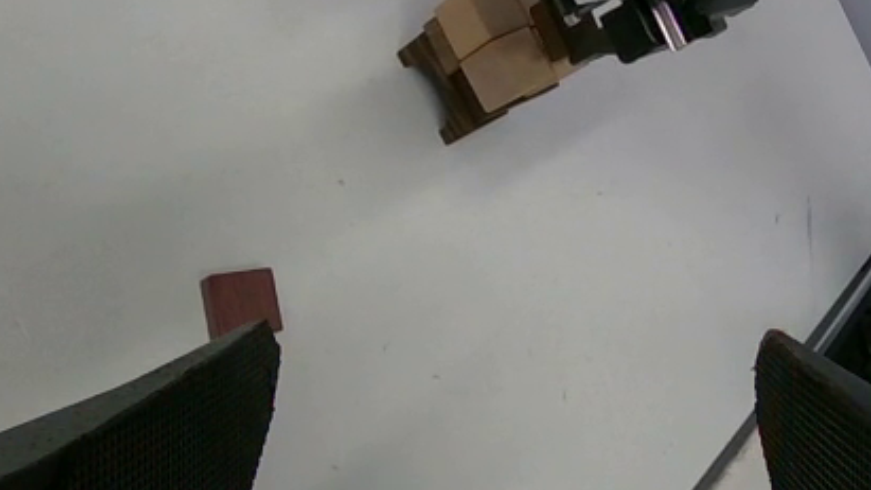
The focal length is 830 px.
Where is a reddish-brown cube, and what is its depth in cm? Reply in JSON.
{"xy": [238, 300], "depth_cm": 36.6}
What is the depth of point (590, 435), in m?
0.494
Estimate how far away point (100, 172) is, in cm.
35.4
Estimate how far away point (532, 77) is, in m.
0.429
